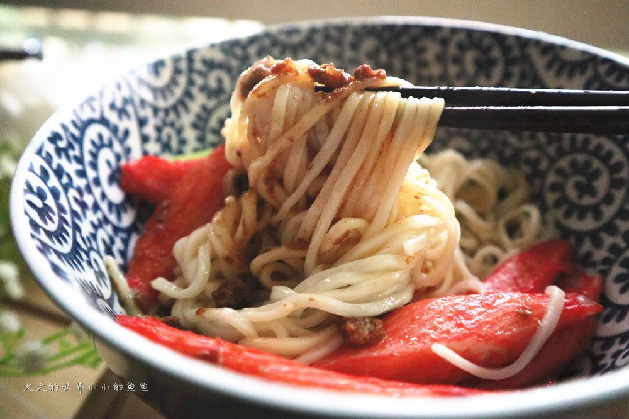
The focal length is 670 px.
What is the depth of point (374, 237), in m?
0.186
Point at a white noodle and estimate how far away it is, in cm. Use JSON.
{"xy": [528, 351], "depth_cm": 16.9}
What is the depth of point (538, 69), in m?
0.236
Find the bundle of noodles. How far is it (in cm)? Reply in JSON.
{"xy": [318, 213], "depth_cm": 18.6}
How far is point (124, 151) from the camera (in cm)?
23.1
